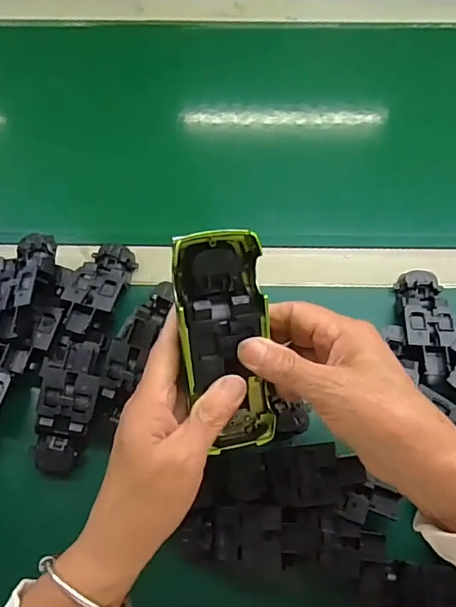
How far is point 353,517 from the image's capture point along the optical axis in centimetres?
34.7

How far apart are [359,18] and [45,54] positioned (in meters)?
0.450

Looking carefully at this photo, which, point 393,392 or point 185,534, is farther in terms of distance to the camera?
point 185,534

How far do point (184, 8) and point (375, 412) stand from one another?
56.0 centimetres

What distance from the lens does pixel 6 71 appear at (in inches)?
29.06

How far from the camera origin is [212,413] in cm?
27.2

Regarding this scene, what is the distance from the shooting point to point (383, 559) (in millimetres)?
342

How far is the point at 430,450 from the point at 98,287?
29.4 centimetres

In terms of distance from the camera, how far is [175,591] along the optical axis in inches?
13.43

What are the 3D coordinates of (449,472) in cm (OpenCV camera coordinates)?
(11.1, 8.5, 23.7)

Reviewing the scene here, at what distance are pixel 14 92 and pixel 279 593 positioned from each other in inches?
29.82

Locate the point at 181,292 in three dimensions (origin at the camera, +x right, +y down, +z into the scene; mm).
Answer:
(-28, -6, 291)

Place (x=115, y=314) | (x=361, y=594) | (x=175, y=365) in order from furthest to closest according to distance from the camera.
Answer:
1. (x=115, y=314)
2. (x=361, y=594)
3. (x=175, y=365)

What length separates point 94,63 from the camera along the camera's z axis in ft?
2.616

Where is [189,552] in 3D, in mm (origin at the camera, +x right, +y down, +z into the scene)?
(-29, 187, 350)

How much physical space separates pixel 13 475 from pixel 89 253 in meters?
0.209

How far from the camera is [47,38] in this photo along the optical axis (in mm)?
746

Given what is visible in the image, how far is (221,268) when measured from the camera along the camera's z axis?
0.291 m

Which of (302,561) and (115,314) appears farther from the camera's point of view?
(115,314)

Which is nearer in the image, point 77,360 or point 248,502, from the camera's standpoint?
point 248,502

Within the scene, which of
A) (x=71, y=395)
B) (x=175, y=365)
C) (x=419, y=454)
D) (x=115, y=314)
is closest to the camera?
(x=419, y=454)

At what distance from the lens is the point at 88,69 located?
0.797m

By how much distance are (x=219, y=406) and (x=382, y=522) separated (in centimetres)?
17.5
